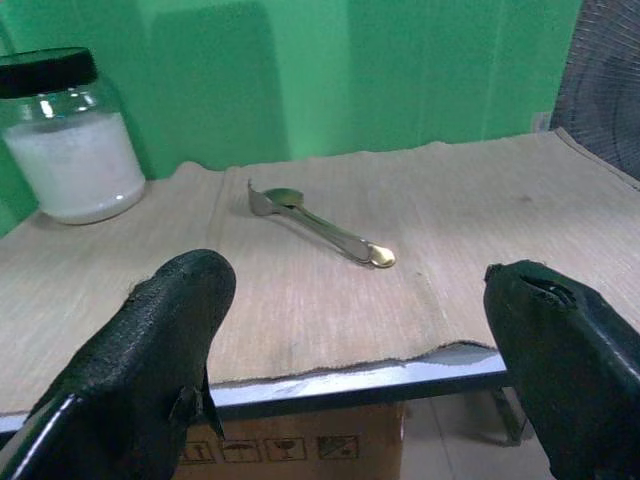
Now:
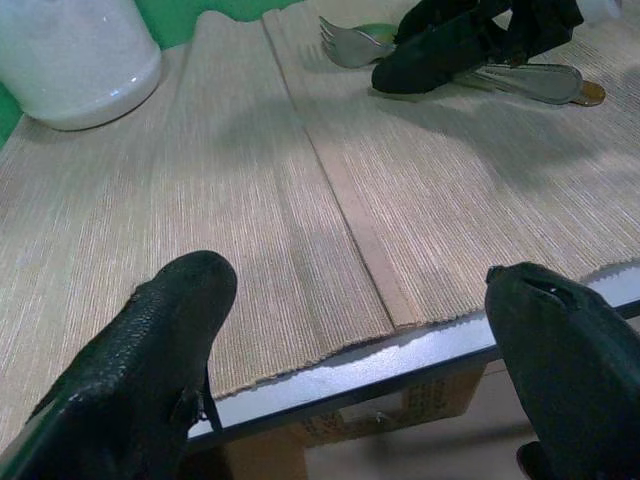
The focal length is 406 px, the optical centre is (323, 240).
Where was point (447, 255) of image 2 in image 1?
[235, 343]
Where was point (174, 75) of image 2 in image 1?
[149, 199]
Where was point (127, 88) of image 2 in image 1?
[111, 203]
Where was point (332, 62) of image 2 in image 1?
[249, 210]
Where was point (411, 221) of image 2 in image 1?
[229, 319]
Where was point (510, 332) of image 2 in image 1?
on the gripper
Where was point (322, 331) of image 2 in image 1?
hidden
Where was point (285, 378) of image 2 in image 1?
hidden
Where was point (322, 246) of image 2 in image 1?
hidden
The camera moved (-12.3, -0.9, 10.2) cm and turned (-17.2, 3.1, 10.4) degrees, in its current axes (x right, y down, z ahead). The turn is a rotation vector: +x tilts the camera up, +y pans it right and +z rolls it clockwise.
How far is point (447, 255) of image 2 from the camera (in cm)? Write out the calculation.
Match in image 1: (235, 343)
Lens distortion: small
With the camera's turn undone = (235, 343) rotated by (17.2, -3.1, -10.4) degrees = (224, 236)
Shift in x = 224 - 447 = -223 px
Pixels from centre = 224 - 323 = -99 px
Depth = (focal length * move right - pixels from centre * move ahead) / shift = (406 * (-12.3) - (-99) * 10.2) / (-223) = (-4993.8 - (-1009.8)) / (-223) = -3984 / (-223) = 17.9 cm
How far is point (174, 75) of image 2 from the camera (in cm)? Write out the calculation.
Match in image 1: (149, 199)
Lens distortion: small
With the camera's turn undone = (149, 199) rotated by (17.2, -3.1, -10.4) degrees = (93, 105)
Shift in x = 93 - 174 = -81 px
Pixels from centre = 93 - 323 = -230 px
Depth = (focal length * move right - pixels from centre * move ahead) / shift = (406 * (-12.3) - (-230) * 10.2) / (-81) = (-4993.8 - (-2346)) / (-81) = -2647.8 / (-81) = 32.7 cm
